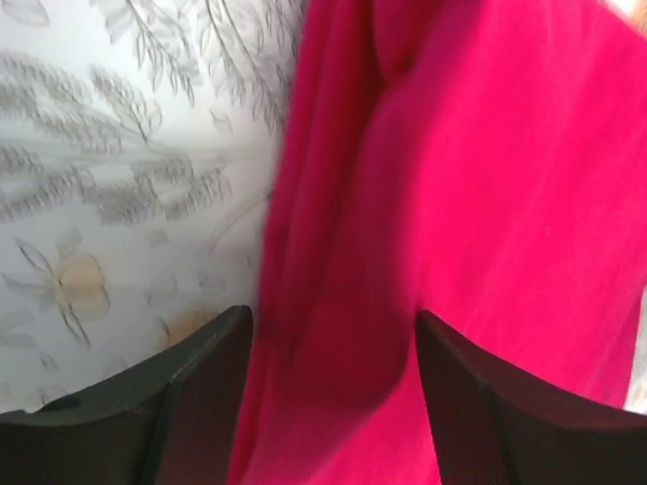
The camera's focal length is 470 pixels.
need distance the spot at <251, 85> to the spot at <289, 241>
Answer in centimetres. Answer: 4.4
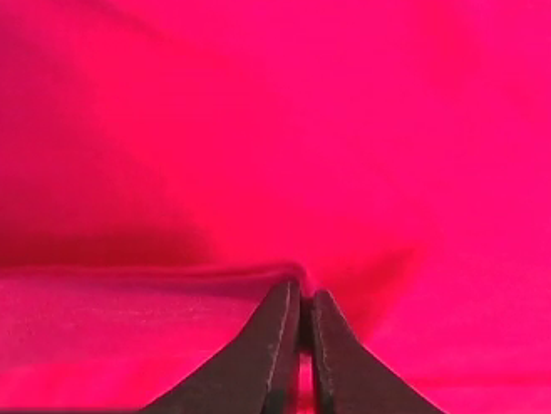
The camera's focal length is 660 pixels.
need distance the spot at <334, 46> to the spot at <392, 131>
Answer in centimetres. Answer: 3.6
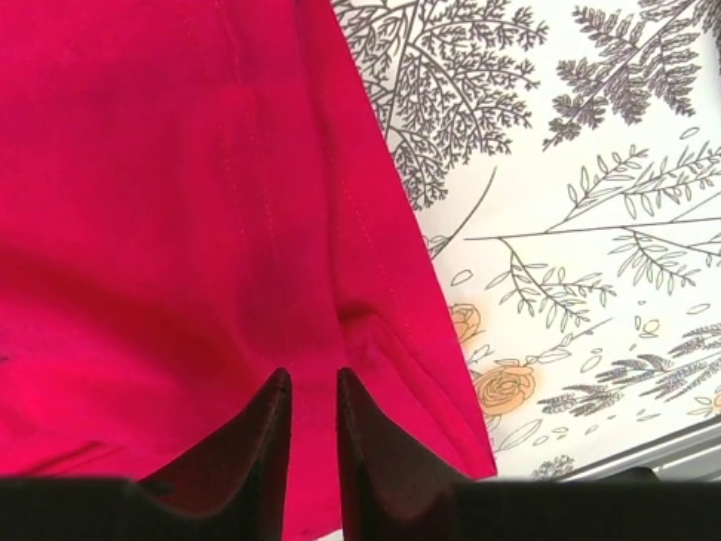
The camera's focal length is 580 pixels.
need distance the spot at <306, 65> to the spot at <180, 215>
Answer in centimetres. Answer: 4.7
